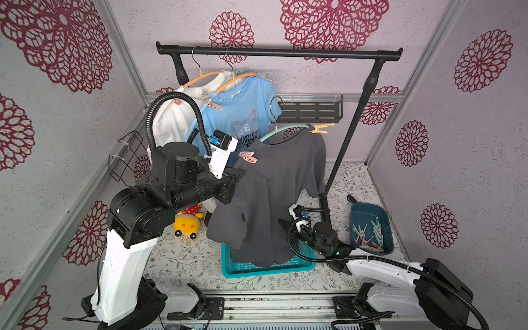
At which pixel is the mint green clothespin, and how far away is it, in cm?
(236, 73), 69.3 cm
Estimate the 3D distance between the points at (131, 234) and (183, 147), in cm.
15.4
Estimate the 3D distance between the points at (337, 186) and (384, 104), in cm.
46.2
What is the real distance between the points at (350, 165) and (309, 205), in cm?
40.6
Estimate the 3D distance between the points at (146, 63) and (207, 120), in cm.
49.6
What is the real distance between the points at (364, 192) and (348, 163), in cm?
22.7
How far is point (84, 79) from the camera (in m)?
0.643
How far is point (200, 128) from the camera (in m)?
0.372
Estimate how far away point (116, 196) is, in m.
0.321
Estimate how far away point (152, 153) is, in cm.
31.5
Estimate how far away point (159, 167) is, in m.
0.314
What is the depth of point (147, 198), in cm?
36.6
